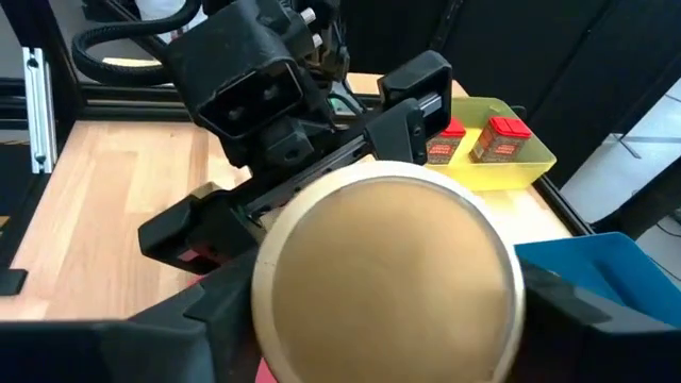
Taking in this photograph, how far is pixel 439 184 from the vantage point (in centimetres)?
7.2

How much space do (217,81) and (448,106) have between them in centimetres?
12.2

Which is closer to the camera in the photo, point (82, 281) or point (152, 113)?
point (82, 281)

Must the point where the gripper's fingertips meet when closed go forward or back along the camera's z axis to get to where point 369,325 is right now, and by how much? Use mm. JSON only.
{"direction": "back", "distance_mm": 41}

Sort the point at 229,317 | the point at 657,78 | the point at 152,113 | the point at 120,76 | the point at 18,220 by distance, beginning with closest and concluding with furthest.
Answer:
the point at 229,317
the point at 120,76
the point at 18,220
the point at 152,113
the point at 657,78

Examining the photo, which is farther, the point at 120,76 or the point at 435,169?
the point at 435,169

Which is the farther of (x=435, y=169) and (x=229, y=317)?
(x=435, y=169)

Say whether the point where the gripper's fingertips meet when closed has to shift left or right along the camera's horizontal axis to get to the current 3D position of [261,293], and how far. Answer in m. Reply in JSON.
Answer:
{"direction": "left", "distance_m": 0.027}

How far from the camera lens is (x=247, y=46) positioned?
5.07 inches

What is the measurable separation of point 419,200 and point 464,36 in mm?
1322

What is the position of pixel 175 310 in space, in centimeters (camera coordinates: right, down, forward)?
(-3.0, 2.1, 6.1)

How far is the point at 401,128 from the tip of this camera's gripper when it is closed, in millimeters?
76

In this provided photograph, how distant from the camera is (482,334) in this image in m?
0.07

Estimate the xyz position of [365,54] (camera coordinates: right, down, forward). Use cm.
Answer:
(9.8, -55.8, 137.8)

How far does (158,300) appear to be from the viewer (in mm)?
347

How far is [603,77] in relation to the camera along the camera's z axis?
1.37m

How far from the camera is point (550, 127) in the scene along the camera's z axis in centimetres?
152.6

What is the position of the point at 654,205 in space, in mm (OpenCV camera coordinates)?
(1307, 52, 1415)

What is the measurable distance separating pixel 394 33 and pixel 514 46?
436mm

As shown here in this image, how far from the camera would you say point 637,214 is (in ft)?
4.82

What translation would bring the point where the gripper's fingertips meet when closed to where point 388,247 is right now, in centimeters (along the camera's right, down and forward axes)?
(-0.1, -0.7, -3.9)

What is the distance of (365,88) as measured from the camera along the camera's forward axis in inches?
27.65

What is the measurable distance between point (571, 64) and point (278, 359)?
5.320ft

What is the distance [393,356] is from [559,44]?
5.005 ft

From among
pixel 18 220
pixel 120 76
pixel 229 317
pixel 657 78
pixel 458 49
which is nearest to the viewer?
pixel 229 317

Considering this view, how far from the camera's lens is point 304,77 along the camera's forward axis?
15.2cm
